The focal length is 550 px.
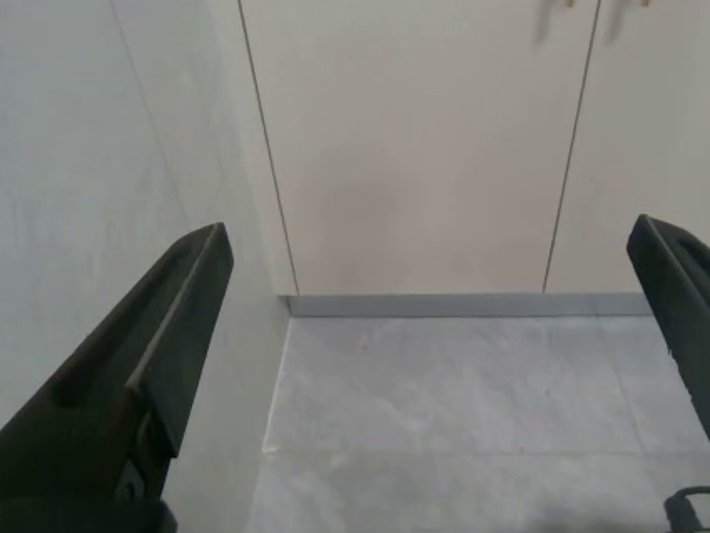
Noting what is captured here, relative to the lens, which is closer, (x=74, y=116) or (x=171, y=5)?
(x=74, y=116)

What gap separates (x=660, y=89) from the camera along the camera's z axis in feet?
2.104

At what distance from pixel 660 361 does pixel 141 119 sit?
2.868 feet

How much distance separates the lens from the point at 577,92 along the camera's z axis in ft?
2.138

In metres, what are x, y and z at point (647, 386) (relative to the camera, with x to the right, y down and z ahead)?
(0.484, 0.200, 0.854)

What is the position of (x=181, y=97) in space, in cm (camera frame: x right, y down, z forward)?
(-16.9, -16.5, 53.3)

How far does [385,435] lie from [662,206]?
1.780 ft

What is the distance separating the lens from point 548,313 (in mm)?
974

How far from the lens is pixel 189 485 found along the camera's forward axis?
56.8 centimetres

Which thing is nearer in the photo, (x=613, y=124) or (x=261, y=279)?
(x=613, y=124)

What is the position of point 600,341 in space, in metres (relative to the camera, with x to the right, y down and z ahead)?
(0.436, 0.134, 0.925)

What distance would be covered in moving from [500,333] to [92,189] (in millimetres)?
732

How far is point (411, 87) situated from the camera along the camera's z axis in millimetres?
657

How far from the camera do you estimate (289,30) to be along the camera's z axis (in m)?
0.620

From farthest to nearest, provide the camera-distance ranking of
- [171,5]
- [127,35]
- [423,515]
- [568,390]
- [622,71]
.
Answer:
[568,390] → [423,515] → [622,71] → [171,5] → [127,35]

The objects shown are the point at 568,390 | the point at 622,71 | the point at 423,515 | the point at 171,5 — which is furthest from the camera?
the point at 568,390

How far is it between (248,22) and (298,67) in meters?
0.074

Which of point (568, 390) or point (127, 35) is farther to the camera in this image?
point (568, 390)

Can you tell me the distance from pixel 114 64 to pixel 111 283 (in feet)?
0.559

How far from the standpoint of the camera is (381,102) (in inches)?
26.46

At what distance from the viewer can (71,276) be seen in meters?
0.383

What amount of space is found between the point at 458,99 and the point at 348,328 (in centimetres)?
47.4

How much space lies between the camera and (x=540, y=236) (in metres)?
0.803
